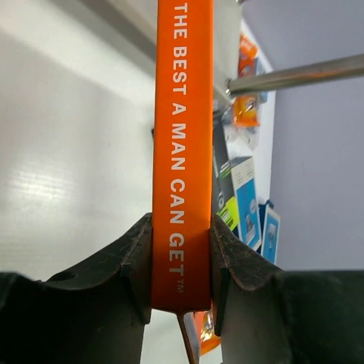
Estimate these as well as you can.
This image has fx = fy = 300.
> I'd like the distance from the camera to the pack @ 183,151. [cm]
~11.9 centimeters
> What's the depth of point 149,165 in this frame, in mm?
~378 millimeters
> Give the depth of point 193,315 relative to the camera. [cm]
~12.0 centimeters
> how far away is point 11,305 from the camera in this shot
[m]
~0.037 meters
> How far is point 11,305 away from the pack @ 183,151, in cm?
~8.9 centimeters
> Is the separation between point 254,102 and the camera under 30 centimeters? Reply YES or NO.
NO
